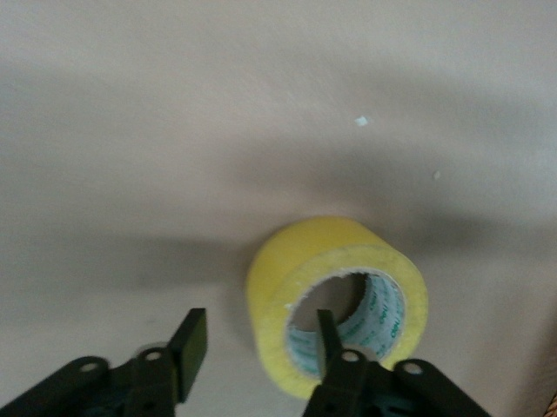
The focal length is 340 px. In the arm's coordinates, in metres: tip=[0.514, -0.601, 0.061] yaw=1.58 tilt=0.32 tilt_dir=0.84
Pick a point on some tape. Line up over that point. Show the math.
Tape: at (316, 249)
Going straight down, the gripper lands at: (250, 306)
Error right in the picture ~ 0.036 m
Error up in the picture ~ 0.035 m
Picture right, in the arm's axes = (cos(yaw), sin(yaw)) = (cos(1.58), sin(1.58)) = (-0.009, 1.000)
Picture up, in the arm's axes = (-sin(yaw), cos(yaw)) = (-1.000, -0.009)
Move = error right * picture right + error up * picture up = 0.036 * (-0.009, 1.000) + 0.035 * (-1.000, -0.009) = (-0.035, 0.036) m
Target = tip + move = (0.514, -0.601) + (-0.035, 0.036) = (0.479, -0.565) m
Distance to move = sqrt((-0.035)**2 + 0.036**2) = 0.050 m
Already lined up (within 0.02 m)? 0.050 >= 0.02, so no
